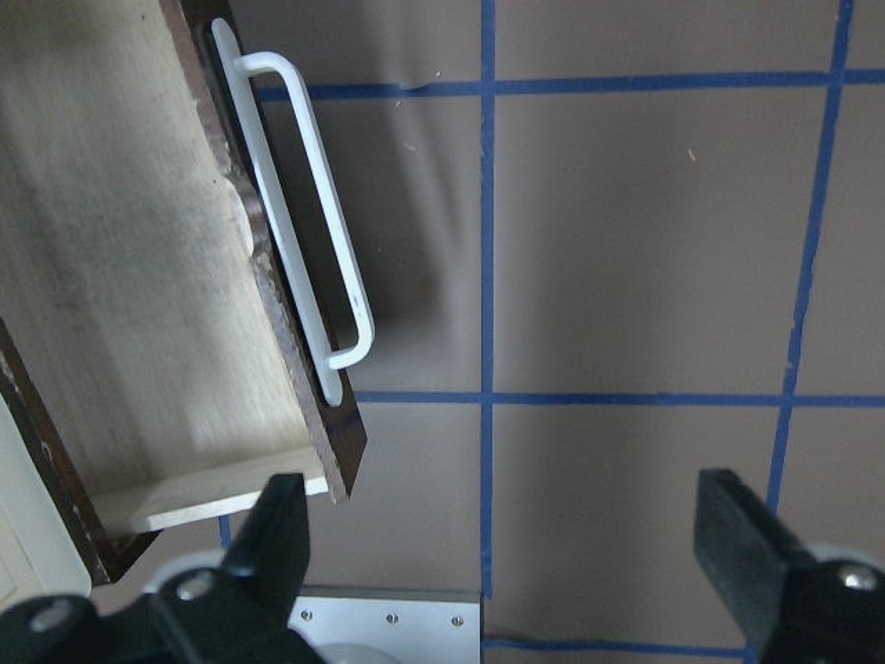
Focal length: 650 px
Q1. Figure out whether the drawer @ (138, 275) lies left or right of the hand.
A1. left

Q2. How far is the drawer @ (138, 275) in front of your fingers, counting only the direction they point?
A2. 9.1 in

